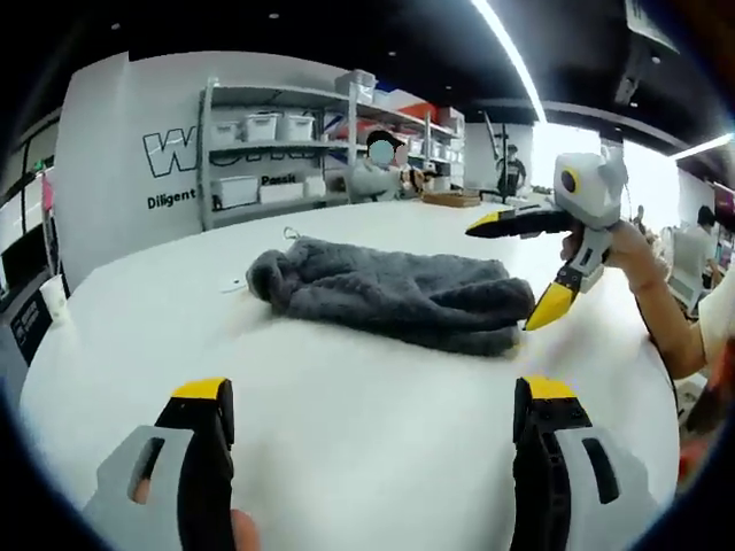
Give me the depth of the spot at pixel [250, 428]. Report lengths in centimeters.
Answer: 12.5 centimeters
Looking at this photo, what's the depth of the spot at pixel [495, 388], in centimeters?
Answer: 15.9 centimeters
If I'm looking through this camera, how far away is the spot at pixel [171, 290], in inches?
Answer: 12.0 inches
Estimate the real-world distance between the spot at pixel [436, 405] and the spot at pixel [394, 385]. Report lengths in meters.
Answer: 0.037 meters
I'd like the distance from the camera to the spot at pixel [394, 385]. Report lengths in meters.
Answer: 0.172 meters
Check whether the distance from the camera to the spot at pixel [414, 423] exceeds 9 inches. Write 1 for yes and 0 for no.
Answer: 0
